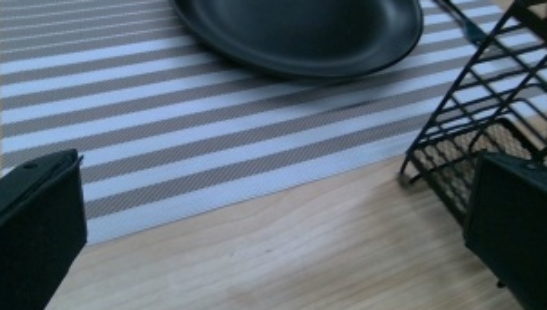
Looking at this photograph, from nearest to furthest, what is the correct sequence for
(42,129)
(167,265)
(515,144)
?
(167,265) < (42,129) < (515,144)

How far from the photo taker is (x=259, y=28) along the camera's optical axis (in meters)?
0.314

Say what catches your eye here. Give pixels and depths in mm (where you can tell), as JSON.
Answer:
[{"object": "striped placemat", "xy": [129, 106], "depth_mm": 252}, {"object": "black wire basket", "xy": [491, 77]}]

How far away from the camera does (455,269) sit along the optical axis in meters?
0.228

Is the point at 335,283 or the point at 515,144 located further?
the point at 515,144

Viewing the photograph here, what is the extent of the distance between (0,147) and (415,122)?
10.73 inches

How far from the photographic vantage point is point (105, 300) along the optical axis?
0.183 meters

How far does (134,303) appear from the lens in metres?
0.185

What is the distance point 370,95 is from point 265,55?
0.275 ft

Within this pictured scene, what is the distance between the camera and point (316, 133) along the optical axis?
0.877ft

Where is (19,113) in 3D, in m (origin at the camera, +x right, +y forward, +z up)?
(-0.161, 0.233, 0.026)

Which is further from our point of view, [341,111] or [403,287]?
[341,111]

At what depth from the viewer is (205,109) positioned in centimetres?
26.2

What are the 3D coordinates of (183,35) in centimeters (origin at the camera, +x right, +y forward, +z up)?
(-7.1, 30.3, 9.4)

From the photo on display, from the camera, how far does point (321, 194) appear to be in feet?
0.788

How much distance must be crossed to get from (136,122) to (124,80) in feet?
0.129

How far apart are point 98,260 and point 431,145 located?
0.209 m

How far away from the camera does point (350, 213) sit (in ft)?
0.777
